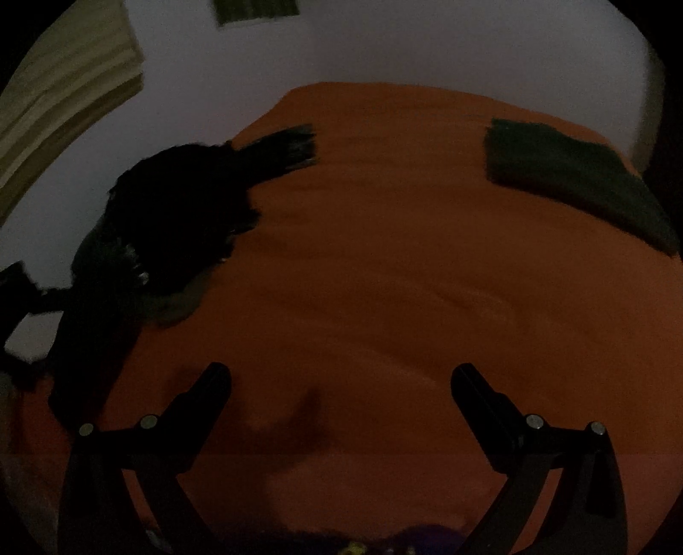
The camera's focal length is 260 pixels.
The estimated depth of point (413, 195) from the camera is eighteen inches.
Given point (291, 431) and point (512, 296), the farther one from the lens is point (512, 296).
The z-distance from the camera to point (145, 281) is fourteen inches.
